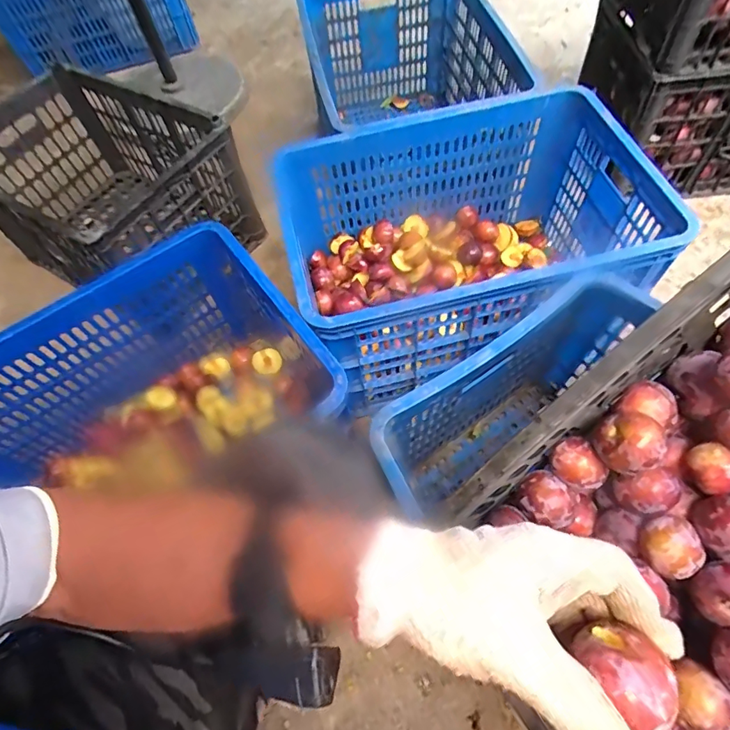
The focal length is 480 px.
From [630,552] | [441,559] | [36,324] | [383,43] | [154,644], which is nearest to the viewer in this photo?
[441,559]

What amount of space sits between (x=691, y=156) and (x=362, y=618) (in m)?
1.172

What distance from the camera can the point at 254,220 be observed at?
103.3 cm

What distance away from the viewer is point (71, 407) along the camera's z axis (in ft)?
2.484

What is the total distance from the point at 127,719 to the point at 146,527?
0.539 feet

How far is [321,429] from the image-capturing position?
92.8cm

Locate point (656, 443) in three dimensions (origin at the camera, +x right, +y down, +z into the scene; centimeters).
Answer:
(24.3, 6.6, 39.6)

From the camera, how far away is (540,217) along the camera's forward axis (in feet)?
3.315

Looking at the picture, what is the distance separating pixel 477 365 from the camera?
0.549m

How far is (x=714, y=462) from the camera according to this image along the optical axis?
1.344 feet

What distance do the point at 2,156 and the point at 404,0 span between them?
0.966 meters

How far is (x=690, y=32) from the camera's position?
2.634 feet

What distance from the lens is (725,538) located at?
385mm

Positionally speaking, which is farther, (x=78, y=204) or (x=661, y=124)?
(x=78, y=204)

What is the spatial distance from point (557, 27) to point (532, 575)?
191.8cm

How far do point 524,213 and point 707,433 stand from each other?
2.271 feet

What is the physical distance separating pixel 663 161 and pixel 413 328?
0.768 metres

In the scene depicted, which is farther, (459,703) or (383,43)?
(383,43)

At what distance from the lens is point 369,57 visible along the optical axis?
1261mm

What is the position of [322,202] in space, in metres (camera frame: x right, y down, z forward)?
(-0.079, -0.301, 0.878)

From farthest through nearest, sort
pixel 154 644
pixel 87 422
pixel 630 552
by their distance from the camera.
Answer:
pixel 87 422, pixel 630 552, pixel 154 644

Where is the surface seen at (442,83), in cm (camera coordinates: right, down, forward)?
(21.7, -79.5, 134.2)

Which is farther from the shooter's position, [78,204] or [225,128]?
[78,204]
